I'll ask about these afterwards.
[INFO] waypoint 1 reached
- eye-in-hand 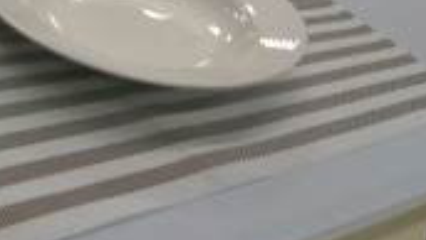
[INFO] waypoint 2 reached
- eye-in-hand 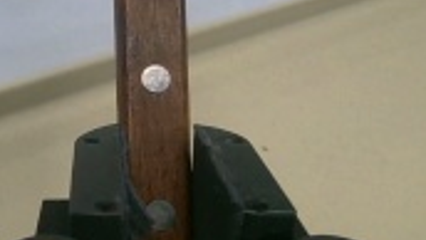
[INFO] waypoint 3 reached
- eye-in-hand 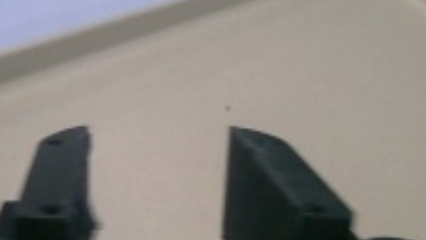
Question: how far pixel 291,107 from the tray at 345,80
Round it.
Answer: 5 cm

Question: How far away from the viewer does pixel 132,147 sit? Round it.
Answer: 19 cm

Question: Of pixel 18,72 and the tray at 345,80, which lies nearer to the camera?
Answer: pixel 18,72

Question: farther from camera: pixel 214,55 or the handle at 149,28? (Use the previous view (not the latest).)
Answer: pixel 214,55

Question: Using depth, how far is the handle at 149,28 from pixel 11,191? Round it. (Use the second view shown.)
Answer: 8 cm

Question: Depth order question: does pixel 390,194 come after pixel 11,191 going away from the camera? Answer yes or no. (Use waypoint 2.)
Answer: yes

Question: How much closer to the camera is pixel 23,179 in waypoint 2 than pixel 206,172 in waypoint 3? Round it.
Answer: 3 cm

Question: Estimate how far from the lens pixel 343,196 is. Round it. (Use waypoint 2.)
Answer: 22 cm

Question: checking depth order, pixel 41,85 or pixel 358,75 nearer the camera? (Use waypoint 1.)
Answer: pixel 41,85

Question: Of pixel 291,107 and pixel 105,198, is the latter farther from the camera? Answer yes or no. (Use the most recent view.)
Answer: no

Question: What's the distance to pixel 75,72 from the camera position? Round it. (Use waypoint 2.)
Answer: 18 cm

